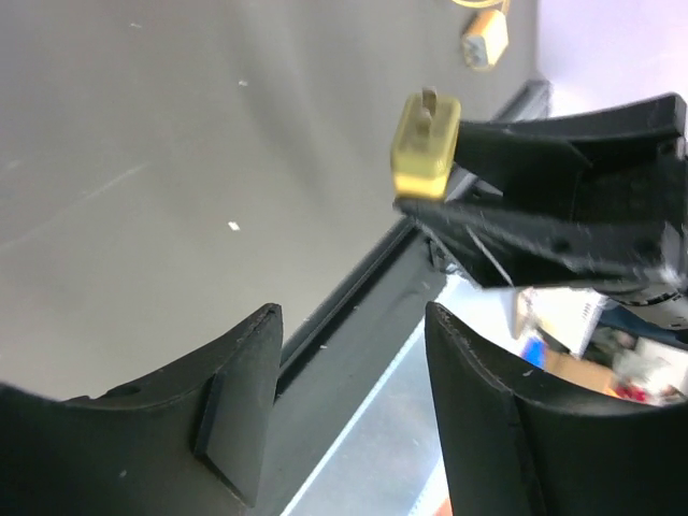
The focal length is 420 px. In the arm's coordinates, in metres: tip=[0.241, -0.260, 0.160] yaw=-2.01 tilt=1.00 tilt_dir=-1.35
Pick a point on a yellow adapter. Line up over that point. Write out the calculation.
Yellow adapter: at (424, 144)
Spot straight below the gripper: (157, 240)
Gap right in the picture ≈ 0.068 m
Gap up in the picture ≈ 0.054 m
Picture right, in the arm's axes = (cos(yaw), sin(yaw)) = (cos(-2.01), sin(-2.01)) = (-0.425, -0.905)
Picture up, in the arm's axes = (-sin(yaw), cos(yaw)) = (0.905, -0.425)
Move = gap right * picture right + gap up * picture up = 0.068 * (-0.425, -0.905) + 0.054 * (0.905, -0.425) = (0.020, -0.084) m
New position = tip + move = (0.241, -0.260) + (0.020, -0.084) = (0.261, -0.344) m
Length of the move = sqrt(0.020^2 + (-0.084)^2) = 0.086 m
Lined up before moving (within 0.02 m)? 0.086 >= 0.02, so no
